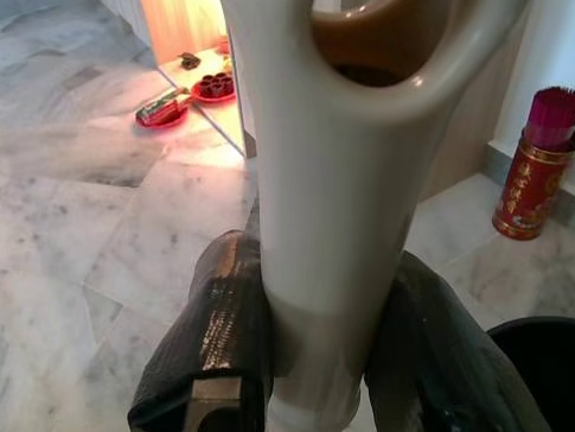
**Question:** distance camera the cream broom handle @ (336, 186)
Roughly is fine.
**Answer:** Close to 2 inches.

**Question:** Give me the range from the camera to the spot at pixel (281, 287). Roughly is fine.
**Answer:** Approximately 3 inches.

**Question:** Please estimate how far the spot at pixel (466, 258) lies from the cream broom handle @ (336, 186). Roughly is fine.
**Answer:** Just about 41 inches.

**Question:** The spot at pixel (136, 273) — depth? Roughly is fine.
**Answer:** The spot at pixel (136, 273) sits about 42 inches away.

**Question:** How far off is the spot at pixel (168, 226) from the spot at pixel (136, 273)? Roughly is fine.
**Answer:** Approximately 6 inches.

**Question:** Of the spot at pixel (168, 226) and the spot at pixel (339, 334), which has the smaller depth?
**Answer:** The spot at pixel (339, 334) is closer.

